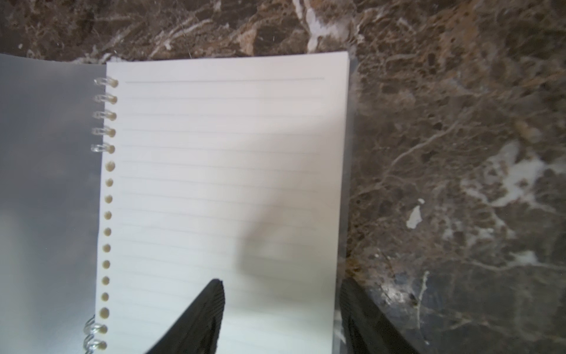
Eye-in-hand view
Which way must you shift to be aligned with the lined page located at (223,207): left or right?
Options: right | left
left
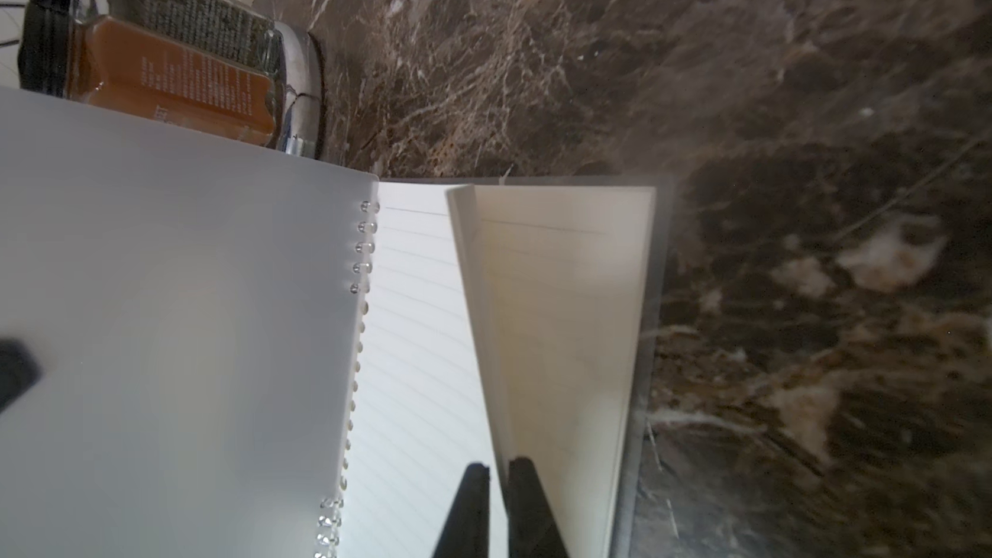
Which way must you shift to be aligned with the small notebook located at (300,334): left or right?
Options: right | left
left
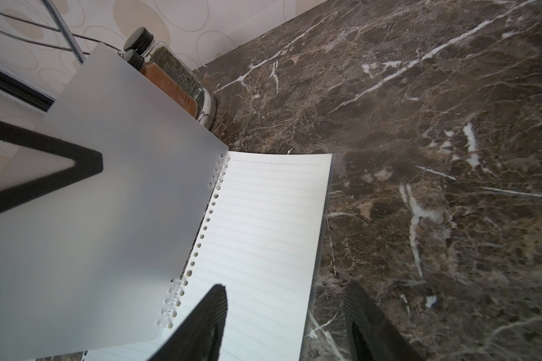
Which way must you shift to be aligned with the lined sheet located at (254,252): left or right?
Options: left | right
left
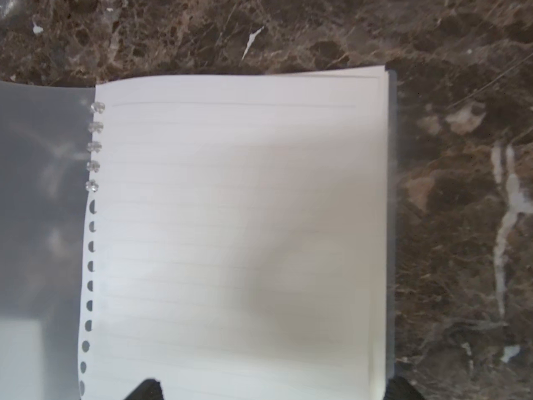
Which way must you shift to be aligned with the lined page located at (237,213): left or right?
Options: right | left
left
